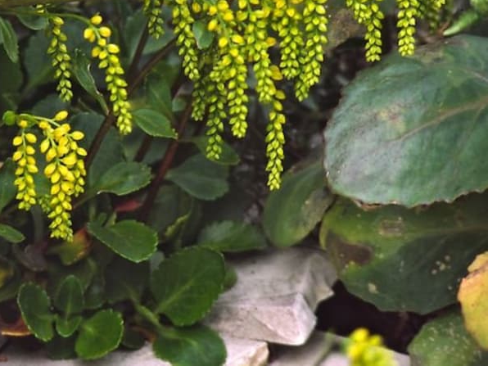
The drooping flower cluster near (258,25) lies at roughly 65.3 cm from the camera.
